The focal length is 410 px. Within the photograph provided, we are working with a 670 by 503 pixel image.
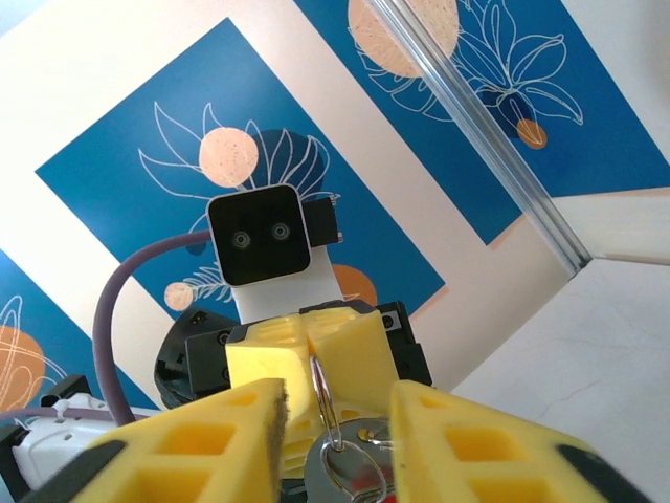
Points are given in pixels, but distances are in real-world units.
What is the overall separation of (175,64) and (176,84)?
0.033 meters

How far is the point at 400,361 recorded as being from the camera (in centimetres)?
17.9

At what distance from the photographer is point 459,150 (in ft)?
2.523

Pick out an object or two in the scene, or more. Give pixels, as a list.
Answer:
- thin ring (320, 393)

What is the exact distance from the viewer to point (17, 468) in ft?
1.021

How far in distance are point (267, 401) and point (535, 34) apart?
626 millimetres

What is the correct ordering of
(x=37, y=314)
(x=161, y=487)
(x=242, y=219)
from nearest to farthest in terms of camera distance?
(x=161, y=487) → (x=242, y=219) → (x=37, y=314)

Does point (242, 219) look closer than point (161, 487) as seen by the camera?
No

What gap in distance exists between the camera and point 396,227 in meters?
0.760

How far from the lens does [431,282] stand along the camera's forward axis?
2.541 ft

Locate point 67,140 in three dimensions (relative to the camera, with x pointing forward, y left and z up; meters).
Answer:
(0.674, 0.439, 0.183)

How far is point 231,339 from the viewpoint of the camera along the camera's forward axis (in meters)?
0.129

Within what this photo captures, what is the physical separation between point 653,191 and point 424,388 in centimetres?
64.4

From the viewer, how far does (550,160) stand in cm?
69.0

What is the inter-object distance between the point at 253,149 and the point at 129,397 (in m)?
0.482

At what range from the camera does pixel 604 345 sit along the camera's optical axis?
57.1 cm

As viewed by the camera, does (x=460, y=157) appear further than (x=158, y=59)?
Yes

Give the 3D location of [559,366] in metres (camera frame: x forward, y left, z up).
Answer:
(0.595, -0.330, -0.167)
